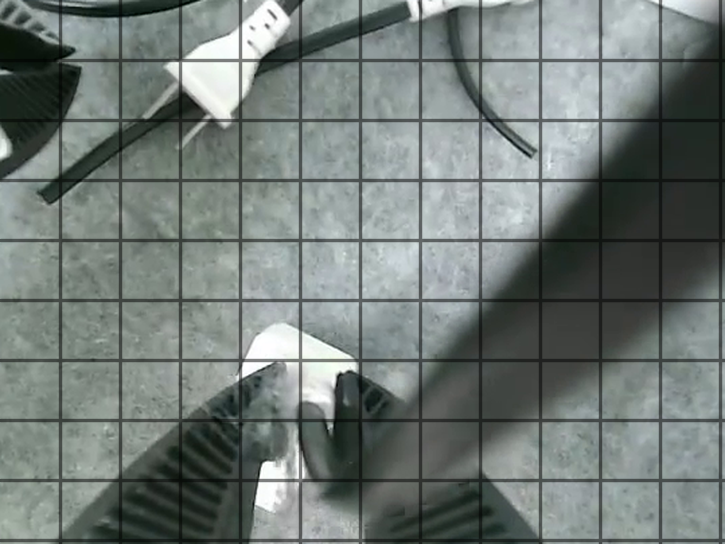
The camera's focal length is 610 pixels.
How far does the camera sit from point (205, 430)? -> Its depth is about 106 millimetres.
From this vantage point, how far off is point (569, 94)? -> Point (569, 94) sits about 206 millimetres away.
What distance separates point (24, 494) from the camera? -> About 184 millimetres from the camera.
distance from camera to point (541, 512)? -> About 199 millimetres.
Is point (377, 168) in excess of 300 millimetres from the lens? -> no
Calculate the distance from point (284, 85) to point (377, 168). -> Best guess: 42 millimetres.
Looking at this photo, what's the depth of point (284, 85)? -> Depth: 205 millimetres.
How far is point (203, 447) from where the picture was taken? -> I'd estimate 101 millimetres.
